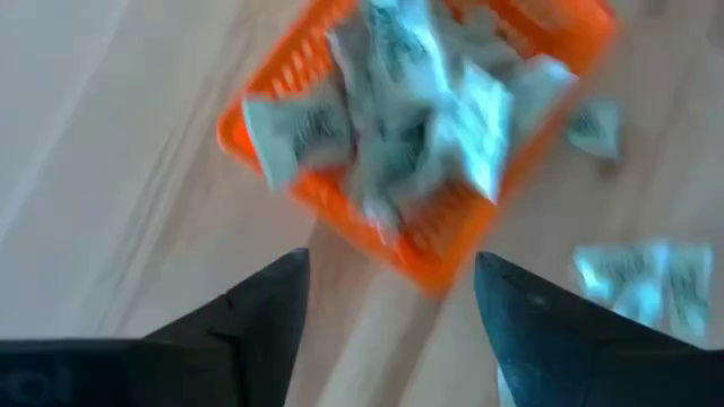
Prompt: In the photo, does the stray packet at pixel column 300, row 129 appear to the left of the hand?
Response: yes

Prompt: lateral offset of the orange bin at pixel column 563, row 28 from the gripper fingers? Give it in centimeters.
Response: right by 8.8 centimeters

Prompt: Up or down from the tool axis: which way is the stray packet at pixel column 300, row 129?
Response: up

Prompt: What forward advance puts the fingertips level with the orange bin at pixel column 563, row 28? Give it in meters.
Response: 0.103 meters

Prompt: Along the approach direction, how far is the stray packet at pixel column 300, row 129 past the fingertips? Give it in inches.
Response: 2.0 inches

